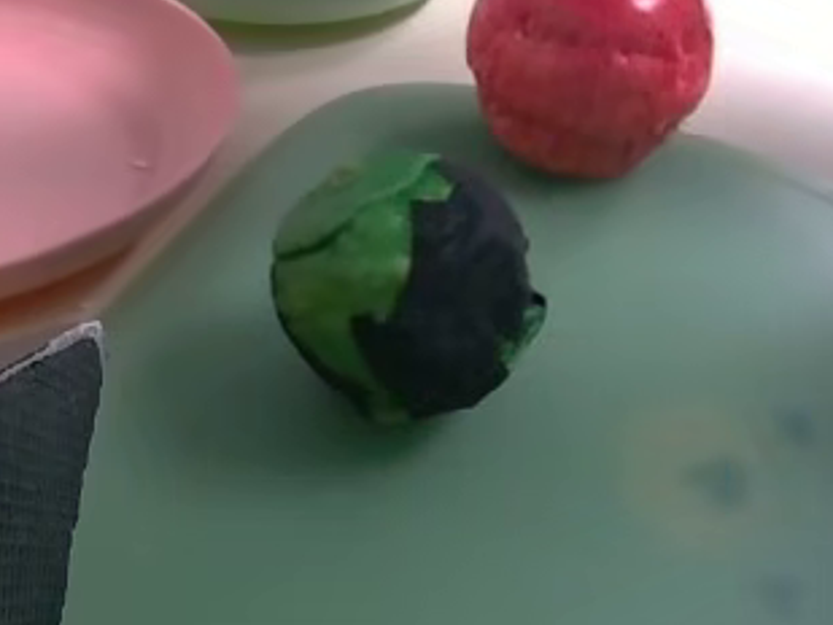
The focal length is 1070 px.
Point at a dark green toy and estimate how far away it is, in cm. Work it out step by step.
Pixel: (408, 303)
Endpoints: (315, 189), (504, 378)
Size in pixels = √((504 − 315)² + (378 − 189)²) = 267 px
True size ≈ 5.8 cm
Depth = focal length × true size ÷ size in pixels = 1070 × 5.8 ÷ 267 = 23.2 cm
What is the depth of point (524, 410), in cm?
25.8
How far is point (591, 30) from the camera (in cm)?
29.8
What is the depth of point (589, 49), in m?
0.300
